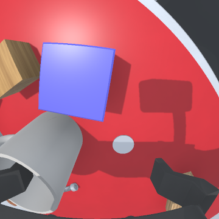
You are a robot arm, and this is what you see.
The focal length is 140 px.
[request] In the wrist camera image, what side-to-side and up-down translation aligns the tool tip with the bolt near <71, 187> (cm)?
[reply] 3.0cm left; 8.0cm down
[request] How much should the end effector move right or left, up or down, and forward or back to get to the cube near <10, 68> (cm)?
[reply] 7.2cm left; 8.4cm up; 2.0cm forward
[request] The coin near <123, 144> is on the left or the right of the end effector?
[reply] right
